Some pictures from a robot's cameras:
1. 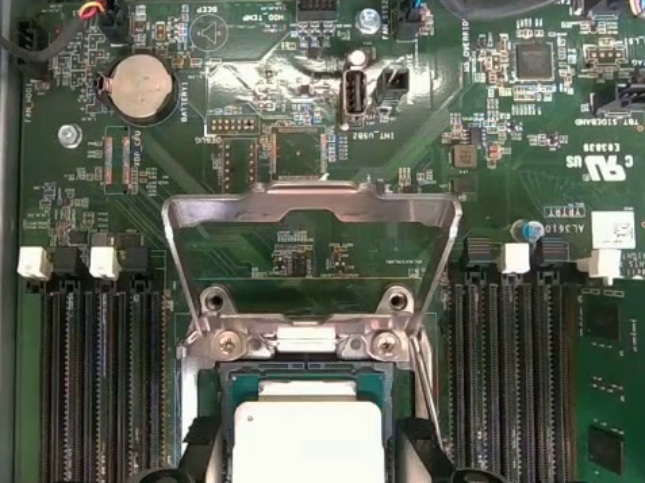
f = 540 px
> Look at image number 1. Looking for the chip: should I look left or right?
Right.
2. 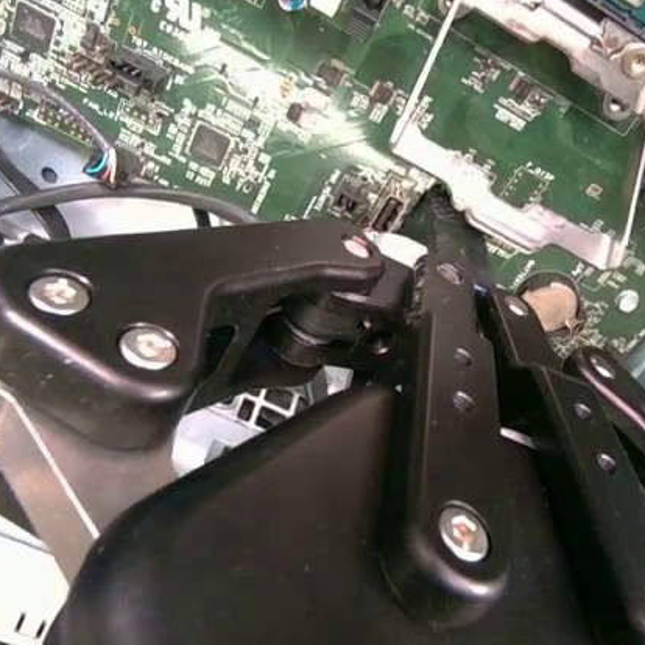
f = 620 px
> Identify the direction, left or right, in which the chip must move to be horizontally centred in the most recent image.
Right.
